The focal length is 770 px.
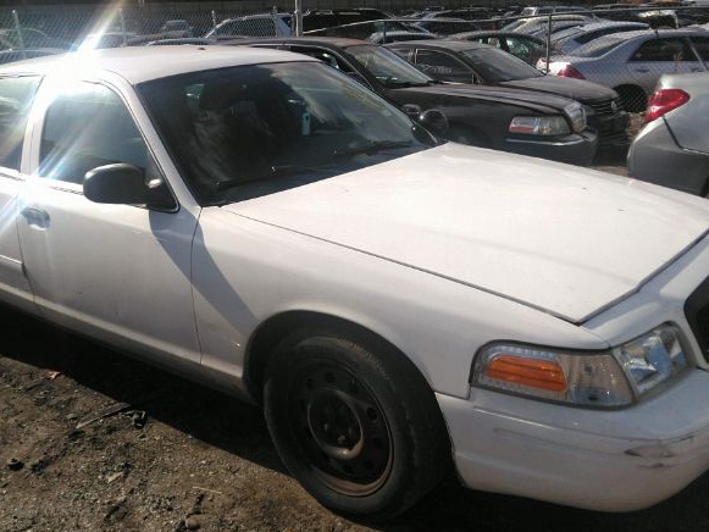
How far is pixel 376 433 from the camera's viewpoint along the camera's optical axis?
2654 millimetres

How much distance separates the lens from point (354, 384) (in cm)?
265

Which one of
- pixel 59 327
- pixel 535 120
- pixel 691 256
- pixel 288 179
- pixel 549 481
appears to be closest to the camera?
pixel 549 481

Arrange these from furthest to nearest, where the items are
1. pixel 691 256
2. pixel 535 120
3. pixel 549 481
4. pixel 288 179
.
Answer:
pixel 535 120 → pixel 288 179 → pixel 691 256 → pixel 549 481

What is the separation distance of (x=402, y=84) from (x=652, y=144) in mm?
2970

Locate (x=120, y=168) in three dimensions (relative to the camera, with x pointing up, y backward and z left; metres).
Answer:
(0.38, -2.94, 0.91)

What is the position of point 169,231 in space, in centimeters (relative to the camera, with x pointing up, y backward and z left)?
(14, -301, 74)

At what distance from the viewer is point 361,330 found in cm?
255

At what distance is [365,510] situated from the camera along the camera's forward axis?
108 inches

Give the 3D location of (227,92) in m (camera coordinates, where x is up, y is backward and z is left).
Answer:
(0.80, -3.53, 0.59)

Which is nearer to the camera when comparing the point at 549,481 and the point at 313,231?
the point at 549,481

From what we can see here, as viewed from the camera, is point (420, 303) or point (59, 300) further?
point (59, 300)

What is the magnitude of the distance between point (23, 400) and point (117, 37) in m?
14.3

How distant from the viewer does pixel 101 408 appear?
12.3 feet

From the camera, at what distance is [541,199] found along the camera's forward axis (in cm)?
310

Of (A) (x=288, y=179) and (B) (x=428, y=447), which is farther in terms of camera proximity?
(A) (x=288, y=179)

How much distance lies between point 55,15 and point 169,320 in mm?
32319

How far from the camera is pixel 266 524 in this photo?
2837mm

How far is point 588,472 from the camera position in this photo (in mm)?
2240

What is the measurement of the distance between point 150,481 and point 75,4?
43447 mm

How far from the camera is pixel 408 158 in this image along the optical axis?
3.66 m

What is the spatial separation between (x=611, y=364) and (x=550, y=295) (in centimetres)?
26

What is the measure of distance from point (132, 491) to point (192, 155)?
4.55 feet
